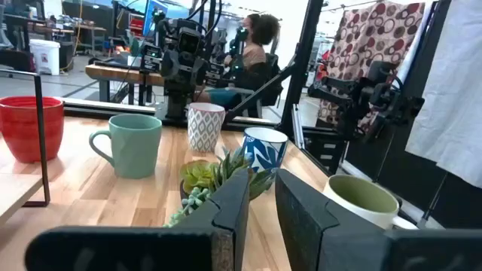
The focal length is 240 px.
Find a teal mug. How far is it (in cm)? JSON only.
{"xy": [132, 132], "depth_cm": 39.7}
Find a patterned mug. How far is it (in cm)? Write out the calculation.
Location: (265, 143)
Edge pixels: (243, 147), (285, 153)
Size in pixels = √((285 − 243)² + (153 − 147)²) = 42 px
Actual size ≈ 7.6 cm
Distance = focal length × actual size ÷ size in pixels = 240 × 7.6 ÷ 42 = 43.4 cm
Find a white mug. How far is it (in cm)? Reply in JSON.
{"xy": [362, 196], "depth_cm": 37.5}
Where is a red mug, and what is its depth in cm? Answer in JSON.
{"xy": [19, 123], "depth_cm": 38.8}
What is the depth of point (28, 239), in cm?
28.0
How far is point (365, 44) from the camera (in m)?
2.523
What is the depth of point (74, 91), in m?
3.877
